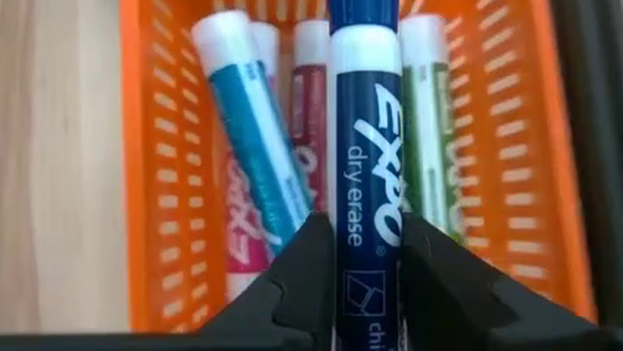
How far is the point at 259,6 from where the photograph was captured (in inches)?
6.01

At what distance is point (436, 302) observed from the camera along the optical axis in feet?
0.248

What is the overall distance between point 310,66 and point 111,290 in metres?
0.103

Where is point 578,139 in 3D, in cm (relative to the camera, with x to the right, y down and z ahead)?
(10.1, -1.4, 17.6)

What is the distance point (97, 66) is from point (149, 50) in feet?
0.195

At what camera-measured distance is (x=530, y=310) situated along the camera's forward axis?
64mm

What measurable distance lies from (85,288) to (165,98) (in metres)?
0.078

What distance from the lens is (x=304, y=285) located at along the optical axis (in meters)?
0.072

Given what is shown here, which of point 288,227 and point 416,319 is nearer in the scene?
point 416,319

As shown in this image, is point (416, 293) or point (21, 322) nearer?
point (416, 293)

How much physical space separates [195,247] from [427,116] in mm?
87

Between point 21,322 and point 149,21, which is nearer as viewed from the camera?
point 149,21

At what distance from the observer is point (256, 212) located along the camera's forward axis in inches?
5.91

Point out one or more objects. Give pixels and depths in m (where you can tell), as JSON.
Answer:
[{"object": "orange mesh basket", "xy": [179, 103]}, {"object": "white marker", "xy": [364, 161], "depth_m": 0.093}]

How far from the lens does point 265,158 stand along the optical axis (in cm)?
13.6

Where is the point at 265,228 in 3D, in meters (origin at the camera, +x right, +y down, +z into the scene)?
(-0.013, 0.015, 0.140)

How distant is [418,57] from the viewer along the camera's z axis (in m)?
0.162

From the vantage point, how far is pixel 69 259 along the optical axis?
166mm
